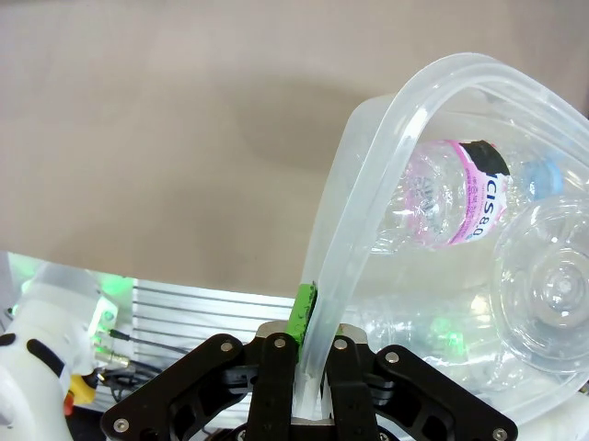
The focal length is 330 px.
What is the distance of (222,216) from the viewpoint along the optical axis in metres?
0.329

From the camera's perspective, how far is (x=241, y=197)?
32.6cm

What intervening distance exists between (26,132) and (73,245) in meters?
0.132

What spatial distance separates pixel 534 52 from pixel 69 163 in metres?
0.571

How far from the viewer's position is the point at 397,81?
1.011ft

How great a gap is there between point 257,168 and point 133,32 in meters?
0.179

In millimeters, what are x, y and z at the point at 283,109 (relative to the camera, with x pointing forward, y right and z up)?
(300, -10, 108)

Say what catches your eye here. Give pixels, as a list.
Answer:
- pink label (473, 204)

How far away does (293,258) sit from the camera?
0.365 m

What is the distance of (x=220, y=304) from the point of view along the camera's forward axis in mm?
542

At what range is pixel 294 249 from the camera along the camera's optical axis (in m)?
0.360

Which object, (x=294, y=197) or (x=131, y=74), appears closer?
(x=131, y=74)

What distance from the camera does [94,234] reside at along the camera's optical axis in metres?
0.307

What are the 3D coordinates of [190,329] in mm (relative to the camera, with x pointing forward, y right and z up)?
(550, -182, -183)

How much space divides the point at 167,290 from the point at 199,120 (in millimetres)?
328

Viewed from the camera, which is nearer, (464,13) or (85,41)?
(85,41)

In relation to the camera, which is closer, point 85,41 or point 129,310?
point 85,41

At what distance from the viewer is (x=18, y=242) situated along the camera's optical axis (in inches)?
11.33
